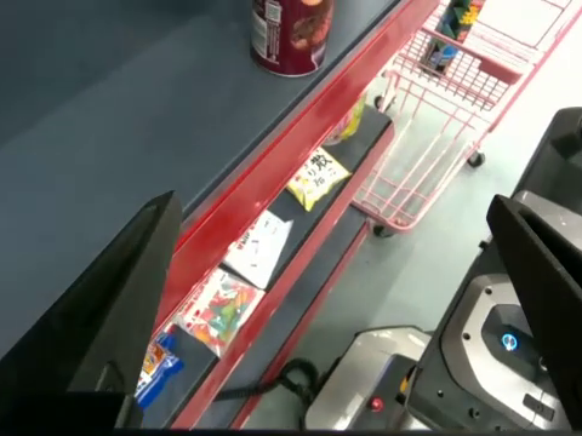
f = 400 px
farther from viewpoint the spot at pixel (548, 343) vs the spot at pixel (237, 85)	The spot at pixel (237, 85).
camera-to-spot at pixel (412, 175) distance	146.8 cm.
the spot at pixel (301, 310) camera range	106.0 cm.
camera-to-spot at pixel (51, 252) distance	24.4 cm.
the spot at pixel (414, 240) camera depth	134.7 cm.
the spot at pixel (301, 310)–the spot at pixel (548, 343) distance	99.1 cm.
